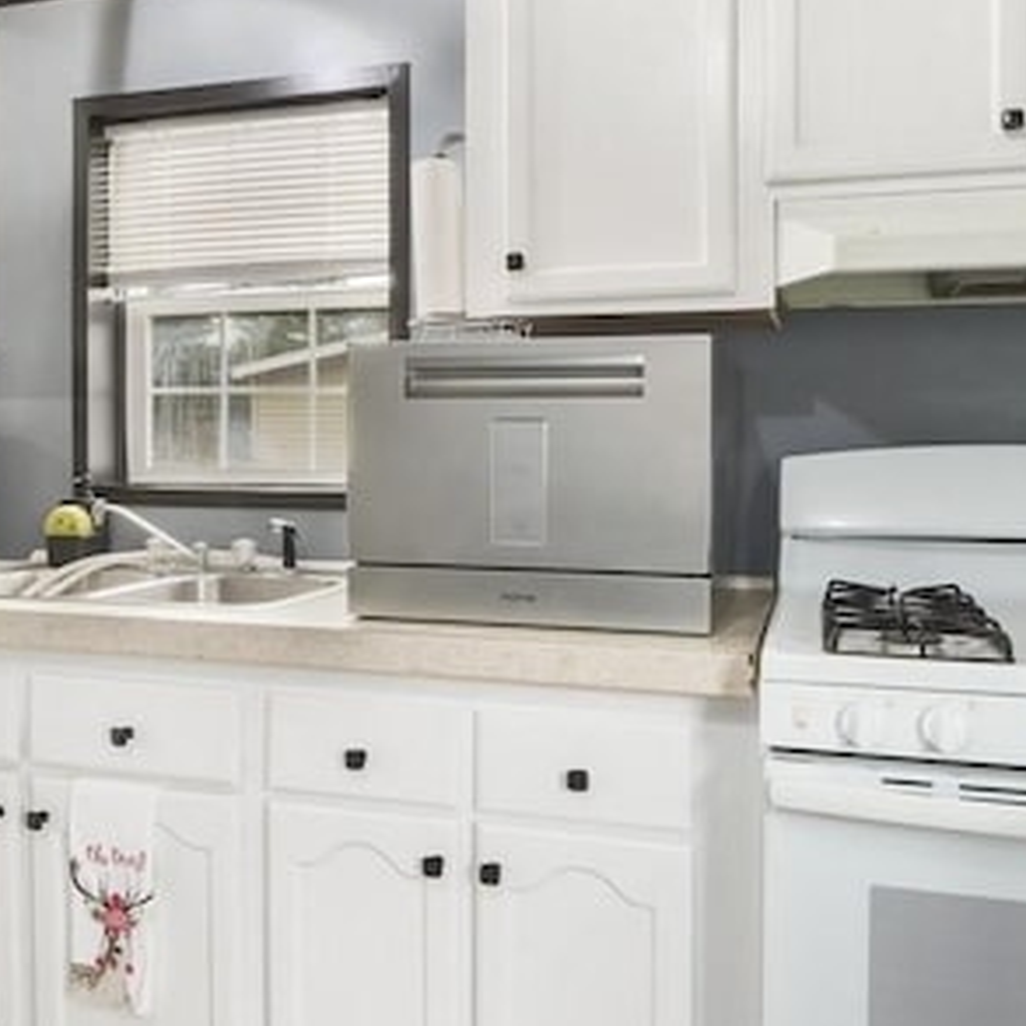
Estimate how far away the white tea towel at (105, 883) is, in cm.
185.2
